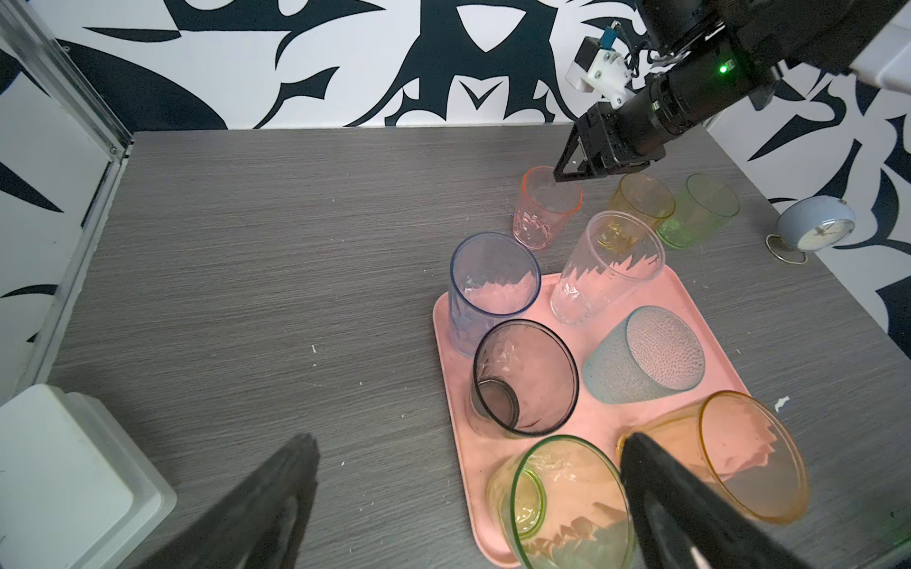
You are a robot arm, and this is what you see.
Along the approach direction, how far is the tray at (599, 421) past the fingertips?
About 19.6 centimetres along the axis.
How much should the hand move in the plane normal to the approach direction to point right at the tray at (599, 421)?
It's 15.8 centimetres to the right and 22.4 centimetres down in the gripper's frame.
